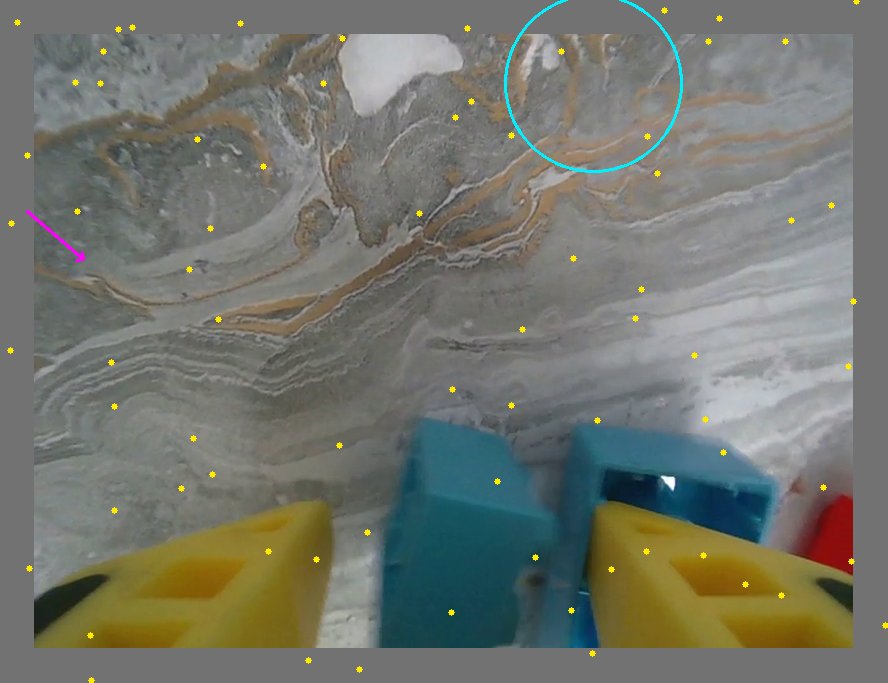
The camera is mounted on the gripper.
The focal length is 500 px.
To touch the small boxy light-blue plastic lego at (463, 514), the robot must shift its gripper 0.001 meters to the right, 0.016 meters up and 0.012 meters back.
